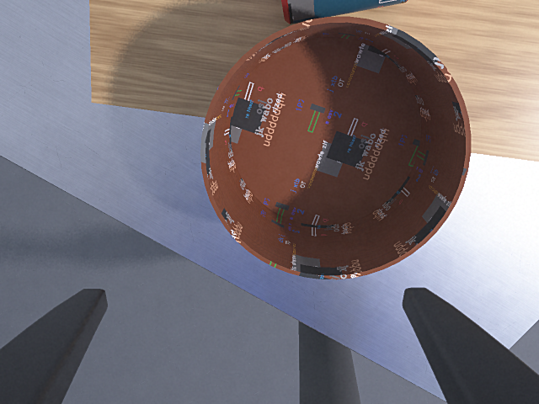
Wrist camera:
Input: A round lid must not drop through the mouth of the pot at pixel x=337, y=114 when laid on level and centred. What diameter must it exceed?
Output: 0.210 m
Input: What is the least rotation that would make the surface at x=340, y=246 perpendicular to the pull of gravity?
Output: 87°
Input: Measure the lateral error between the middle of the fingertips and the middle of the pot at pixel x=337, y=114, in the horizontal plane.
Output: 0.044 m
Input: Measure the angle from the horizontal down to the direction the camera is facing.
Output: 70°
